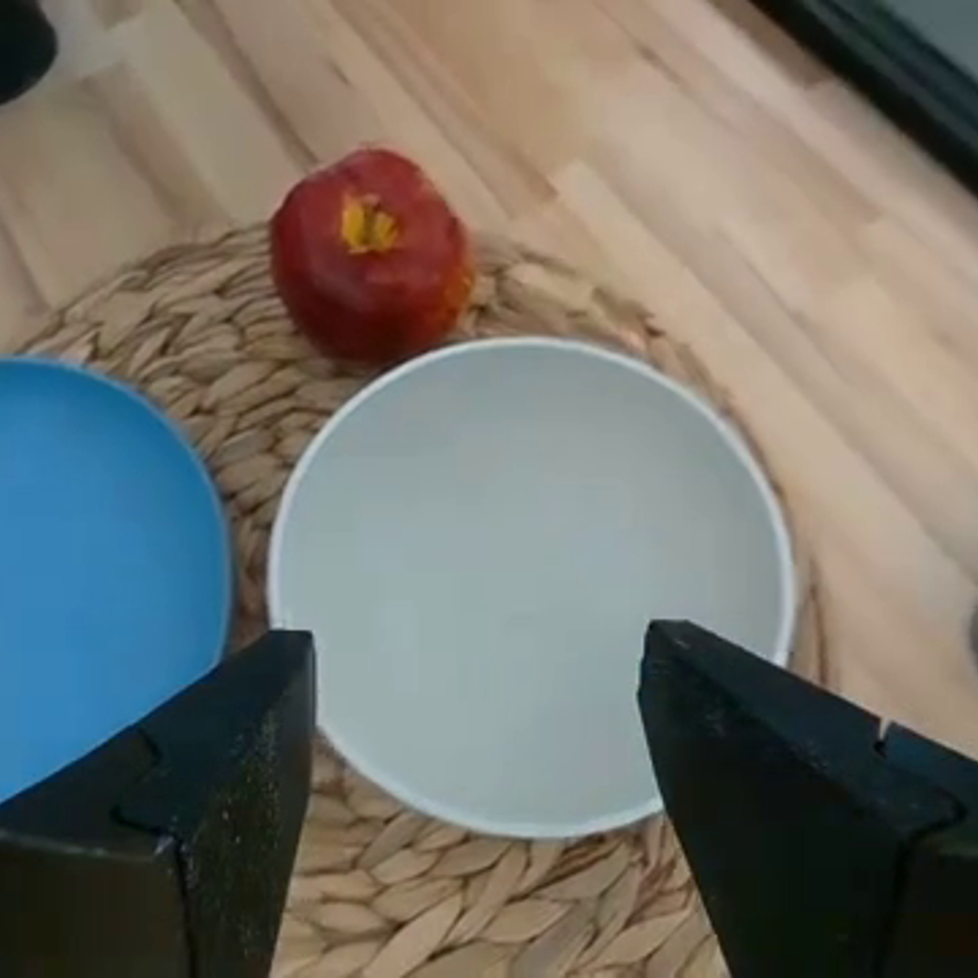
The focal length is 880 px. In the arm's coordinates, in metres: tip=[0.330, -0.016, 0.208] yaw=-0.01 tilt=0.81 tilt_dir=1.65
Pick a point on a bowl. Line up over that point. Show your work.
Bowl: at (528, 585)
Going straight down, the gripper lands at: (492, 789)
Gap right in the image: about 0.015 m
Gap up in the image: about 0.074 m
Image right, in the arm's axes = (cos(yaw), sin(yaw)) = (cos(-0.01), sin(-0.01)) = (1.000, -0.010)
Image up, in the arm's axes = (-sin(yaw), cos(yaw)) = (0.010, 1.000)
Move = gap right * image right + gap up * image up = 0.015 * (1.000, -0.010) + 0.074 * (0.010, 1.000) = (0.016, 0.074) m
Target = tip + move = (0.330, -0.016) + (0.016, 0.074) = (0.346, 0.058) m
Length of the move = sqrt(0.016^2 + 0.074^2) = 0.076 m
Lined up already (within 0.02 m)? 0.076 >= 0.02, so no
